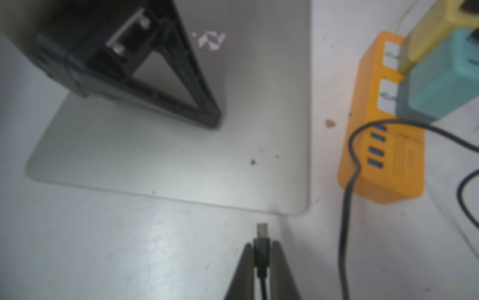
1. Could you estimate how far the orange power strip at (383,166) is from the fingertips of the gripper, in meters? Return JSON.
{"result_m": 0.109}
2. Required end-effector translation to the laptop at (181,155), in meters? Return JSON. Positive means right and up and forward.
{"right_m": -0.063, "up_m": 0.023, "forward_m": 0.066}
